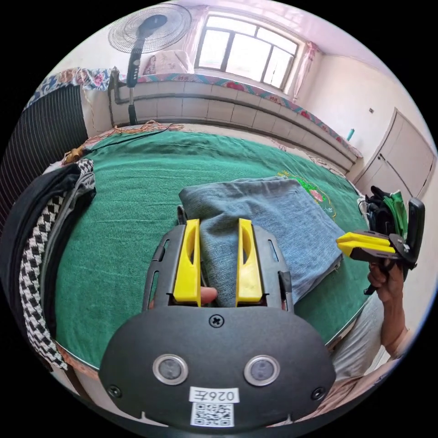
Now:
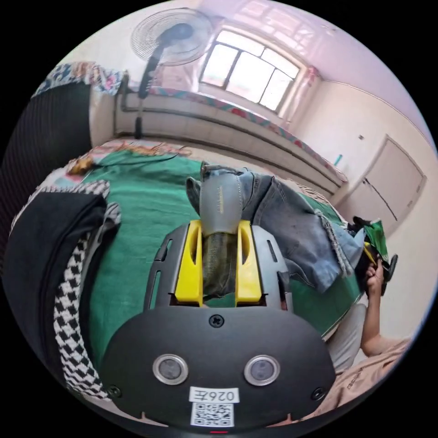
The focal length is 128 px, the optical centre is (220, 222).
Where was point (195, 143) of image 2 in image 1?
[193, 122]
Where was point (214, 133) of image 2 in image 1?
[212, 110]
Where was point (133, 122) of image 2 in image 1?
[127, 111]
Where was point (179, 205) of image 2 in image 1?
[158, 169]
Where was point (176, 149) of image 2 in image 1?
[167, 125]
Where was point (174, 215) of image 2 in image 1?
[151, 178]
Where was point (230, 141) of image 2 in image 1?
[230, 116]
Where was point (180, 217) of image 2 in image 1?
[157, 180]
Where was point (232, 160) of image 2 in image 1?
[229, 130]
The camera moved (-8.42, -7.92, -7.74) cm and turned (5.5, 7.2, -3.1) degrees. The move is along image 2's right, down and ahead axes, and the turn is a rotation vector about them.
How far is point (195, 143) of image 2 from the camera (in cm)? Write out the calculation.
Same point in image 1: (193, 122)
Lens distortion: too large to triangulate
Depth by eye ≈ 113.0 cm
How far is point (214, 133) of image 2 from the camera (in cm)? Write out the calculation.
Same point in image 1: (212, 110)
Lens distortion: too large to triangulate
Depth by eye ≈ 108.6 cm
